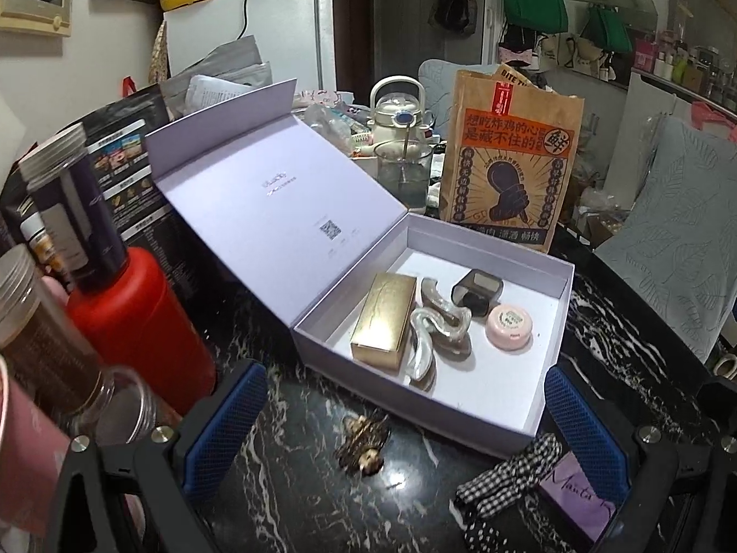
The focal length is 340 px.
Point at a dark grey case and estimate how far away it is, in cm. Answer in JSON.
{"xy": [479, 291], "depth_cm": 34.6}
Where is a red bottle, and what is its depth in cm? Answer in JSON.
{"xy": [142, 327], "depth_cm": 19.0}
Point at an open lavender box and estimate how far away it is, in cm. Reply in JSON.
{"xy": [536, 415], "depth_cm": 23.2}
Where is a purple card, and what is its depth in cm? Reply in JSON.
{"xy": [580, 497], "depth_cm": 19.5}
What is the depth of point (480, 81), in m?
0.308
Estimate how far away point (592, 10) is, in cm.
152.6
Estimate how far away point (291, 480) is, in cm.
22.6
